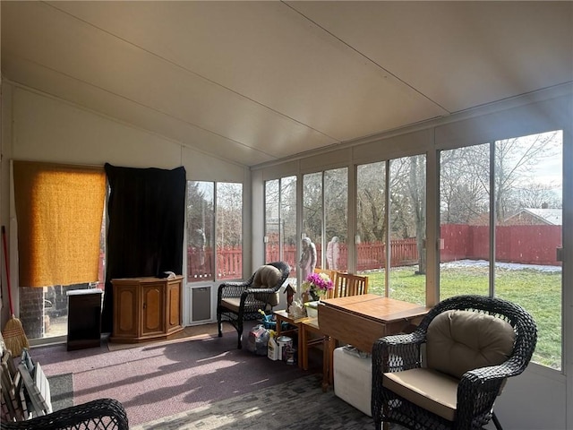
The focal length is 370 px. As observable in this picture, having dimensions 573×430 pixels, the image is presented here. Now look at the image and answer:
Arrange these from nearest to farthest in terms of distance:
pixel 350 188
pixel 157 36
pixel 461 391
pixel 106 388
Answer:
pixel 461 391 < pixel 157 36 < pixel 106 388 < pixel 350 188

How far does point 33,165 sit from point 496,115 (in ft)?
15.0

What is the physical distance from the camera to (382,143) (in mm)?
3471

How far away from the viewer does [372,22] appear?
1.96 metres

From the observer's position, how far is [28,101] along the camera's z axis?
416cm

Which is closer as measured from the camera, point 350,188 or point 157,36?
point 157,36

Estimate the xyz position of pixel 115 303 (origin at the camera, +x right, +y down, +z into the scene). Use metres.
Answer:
(-2.02, 1.04, 4.34)

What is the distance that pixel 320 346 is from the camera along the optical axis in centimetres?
399

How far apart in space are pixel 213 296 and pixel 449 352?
360 centimetres

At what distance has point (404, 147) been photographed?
3.24 metres

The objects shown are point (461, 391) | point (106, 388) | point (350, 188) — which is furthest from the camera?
point (350, 188)

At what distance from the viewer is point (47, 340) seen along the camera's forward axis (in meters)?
4.26

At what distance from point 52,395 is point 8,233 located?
1.99 m

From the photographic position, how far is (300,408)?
109 inches

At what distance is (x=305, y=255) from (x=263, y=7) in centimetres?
264

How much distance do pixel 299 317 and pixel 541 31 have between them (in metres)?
2.88

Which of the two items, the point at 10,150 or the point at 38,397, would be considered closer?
the point at 38,397

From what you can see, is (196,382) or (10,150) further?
(10,150)

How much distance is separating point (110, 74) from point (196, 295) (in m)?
3.00

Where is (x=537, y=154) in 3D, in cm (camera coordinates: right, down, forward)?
(162, -39, 238)

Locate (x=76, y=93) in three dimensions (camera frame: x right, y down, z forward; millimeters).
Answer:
(-2277, -1316, 4000)

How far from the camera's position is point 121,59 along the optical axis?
117 inches

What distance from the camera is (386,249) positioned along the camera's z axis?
11.4 ft
